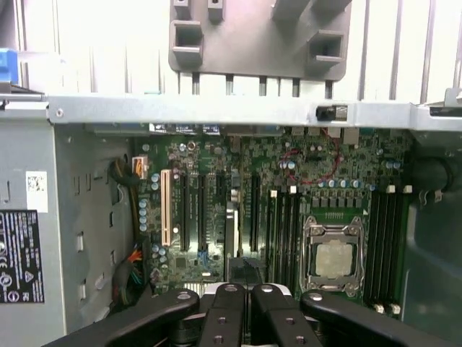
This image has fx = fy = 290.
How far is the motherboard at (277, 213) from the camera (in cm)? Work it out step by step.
Actual span ≈ 31.4 cm
Edge pixels: (139, 208), (404, 218)
Span in pixels = sqrt((404 - 139)^2 + (218 - 208)^2) = 265 px
Distance from the camera = focal length * actual span / span in pixels = 290 * 31.4 / 265 = 34.4 cm
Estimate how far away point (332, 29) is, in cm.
32.8
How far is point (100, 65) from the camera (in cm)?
33.2
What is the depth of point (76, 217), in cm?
20.6
